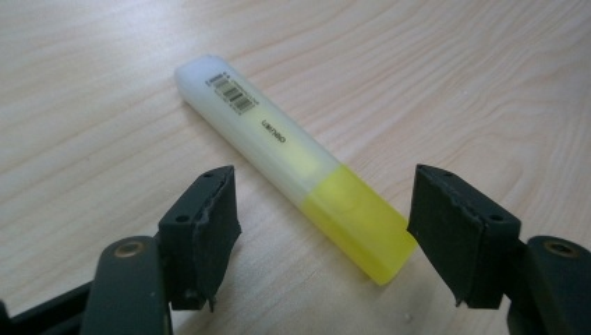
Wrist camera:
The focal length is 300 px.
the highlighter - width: 0.023 m
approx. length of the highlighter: 0.117 m
